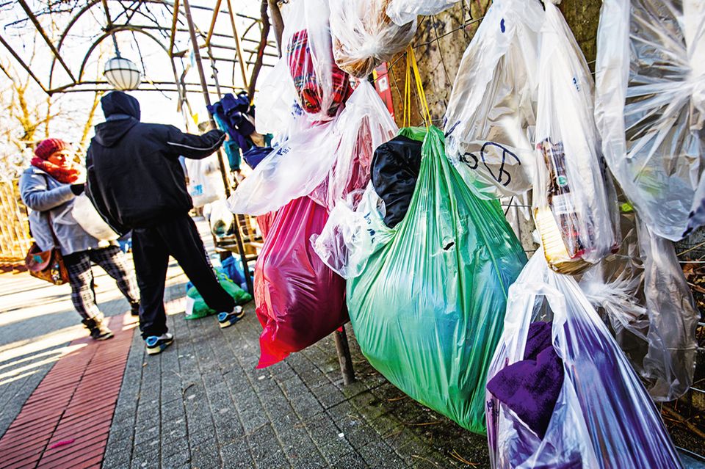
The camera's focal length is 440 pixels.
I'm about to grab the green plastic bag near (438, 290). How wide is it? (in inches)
I'd estimate 14.1 in.
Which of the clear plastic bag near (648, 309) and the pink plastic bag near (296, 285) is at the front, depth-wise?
Going with the clear plastic bag.
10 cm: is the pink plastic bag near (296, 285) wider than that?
yes
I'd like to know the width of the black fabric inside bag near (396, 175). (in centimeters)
Just about 11.6 cm.
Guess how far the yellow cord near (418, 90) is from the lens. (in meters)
1.103 m from the camera.
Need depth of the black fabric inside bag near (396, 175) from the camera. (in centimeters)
110.1 cm from the camera.
